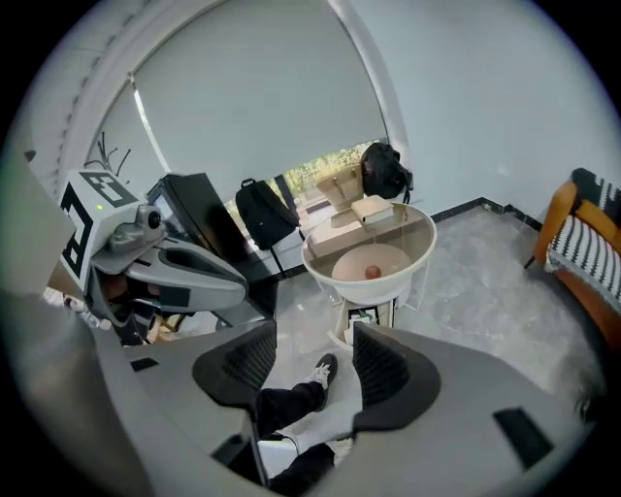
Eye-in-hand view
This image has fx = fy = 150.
depth of the spot at (x=422, y=131):
72 cm
the spot at (x=265, y=130) depth from viewpoint:
87 cm
the spot at (x=381, y=180) camera range:
85 cm
the spot at (x=278, y=321) distance from lens:
101 cm
the spot at (x=273, y=282) distance from viewpoint:
128 cm
camera-to-spot at (x=327, y=172) distance:
116 cm
